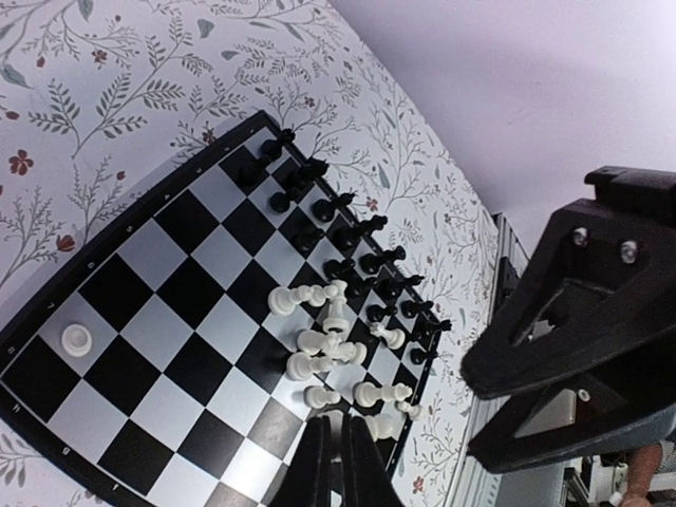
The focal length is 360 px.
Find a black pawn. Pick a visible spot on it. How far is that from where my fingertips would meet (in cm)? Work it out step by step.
Where the fingertips would meet: at (336, 431), depth ≈ 9.4 cm
Black pawn: at (324, 208), depth ≈ 28.3 cm
Ahead = object depth − fingertip depth = 28.3 − 9.4 = 18.9 cm
Right of the fingertips ≈ -0.8 cm
Down from the fingertips ≈ -8.3 cm
Straight-line distance = √(ahead² + right² + down²) = √(18.9² + (-0.8)² + (-8.3)²) = 20.7 cm
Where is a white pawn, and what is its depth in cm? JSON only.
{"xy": [318, 396], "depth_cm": 22.5}
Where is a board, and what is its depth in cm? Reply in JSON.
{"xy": [182, 412], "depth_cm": 17.1}
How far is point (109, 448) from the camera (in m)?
0.14
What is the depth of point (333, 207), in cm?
28.3
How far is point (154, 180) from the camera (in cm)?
21.8
